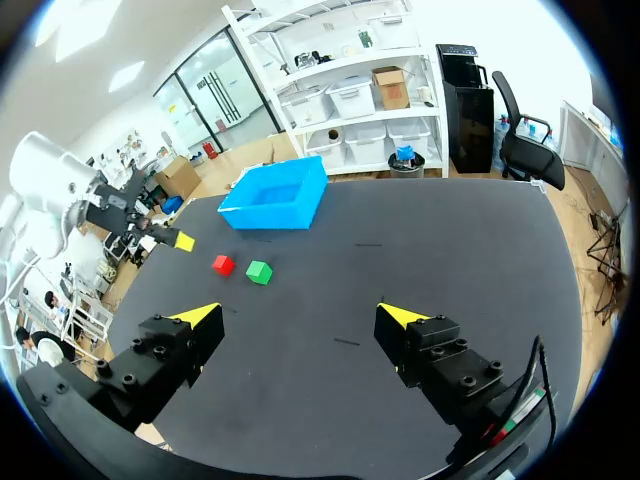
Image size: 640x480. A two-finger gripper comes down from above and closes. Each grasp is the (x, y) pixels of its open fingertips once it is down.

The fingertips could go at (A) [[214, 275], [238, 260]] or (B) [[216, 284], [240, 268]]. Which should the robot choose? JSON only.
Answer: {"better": "A", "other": "slips"}

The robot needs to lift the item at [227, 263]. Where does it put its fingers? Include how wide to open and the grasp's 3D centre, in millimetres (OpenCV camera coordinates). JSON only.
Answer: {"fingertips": [[217, 277], [234, 257]], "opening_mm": 58, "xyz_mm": [-175, 71, 424]}

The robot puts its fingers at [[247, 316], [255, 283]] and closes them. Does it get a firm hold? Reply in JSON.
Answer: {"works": false, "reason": "finger_hits_object"}

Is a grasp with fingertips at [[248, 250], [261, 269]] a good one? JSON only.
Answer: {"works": false, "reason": "finger_hits_object"}

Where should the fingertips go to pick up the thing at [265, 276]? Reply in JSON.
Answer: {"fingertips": [[245, 278], [279, 270]]}

